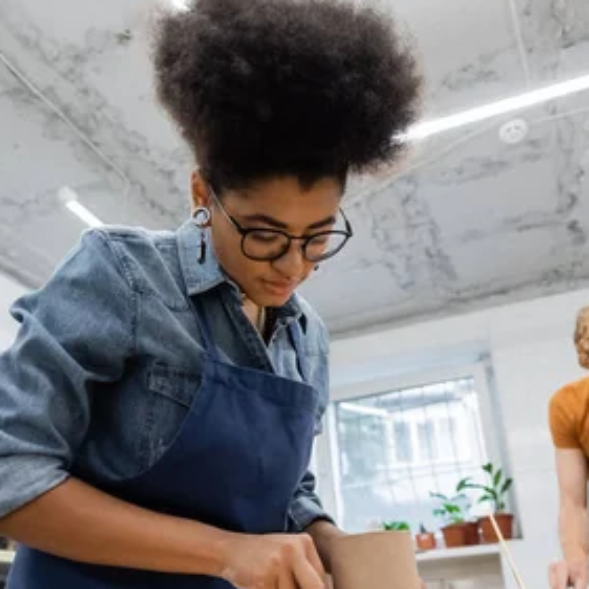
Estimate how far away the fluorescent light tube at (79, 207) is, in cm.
300.3
